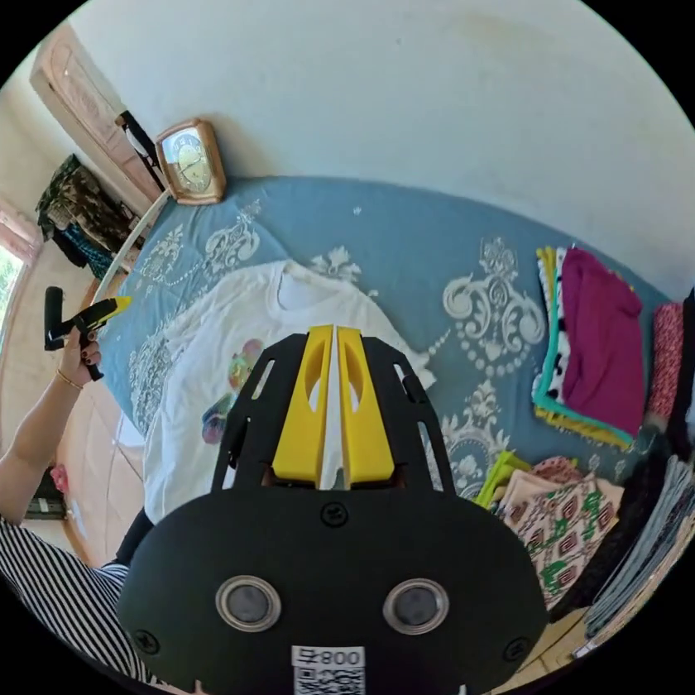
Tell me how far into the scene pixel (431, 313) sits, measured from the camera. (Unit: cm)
That's 48.1 cm.
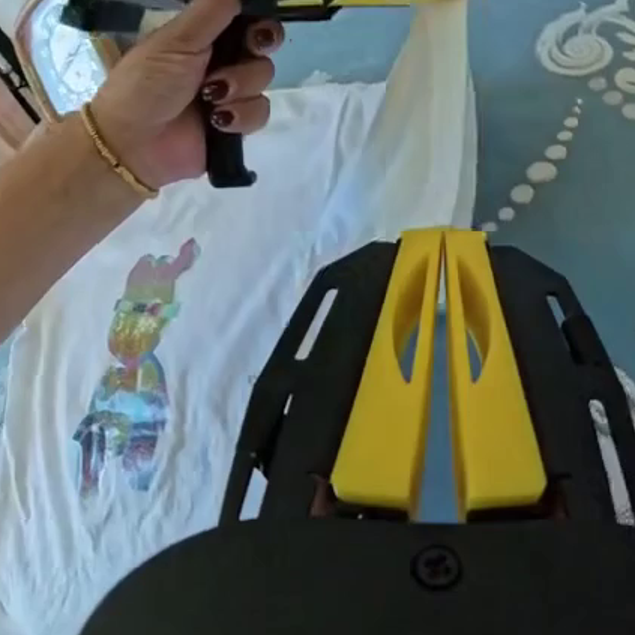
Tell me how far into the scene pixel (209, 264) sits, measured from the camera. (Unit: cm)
That's 40.5 cm.
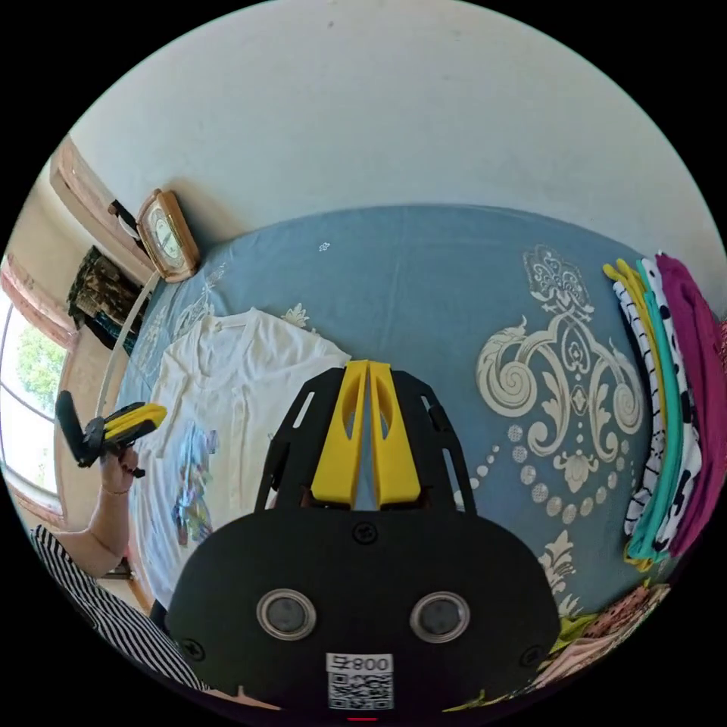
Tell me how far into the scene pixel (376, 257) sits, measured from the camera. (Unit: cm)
That's 31.4 cm.
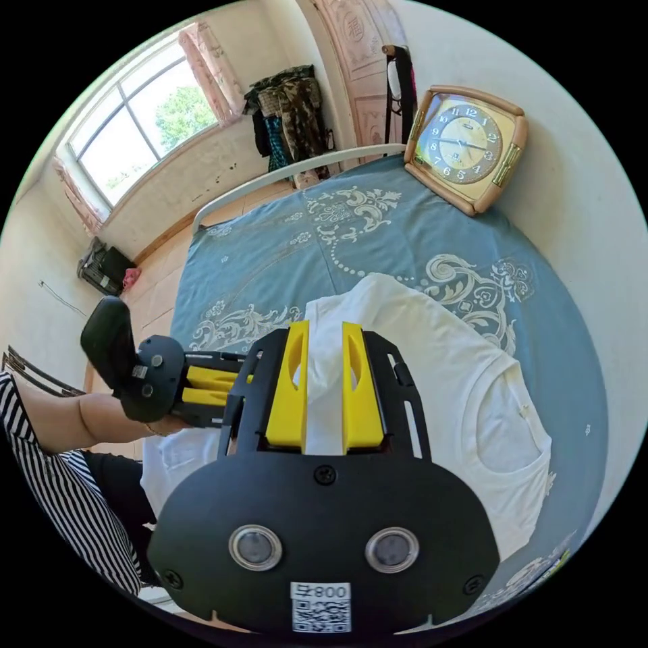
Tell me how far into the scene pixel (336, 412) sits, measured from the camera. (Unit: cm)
That's 25.7 cm.
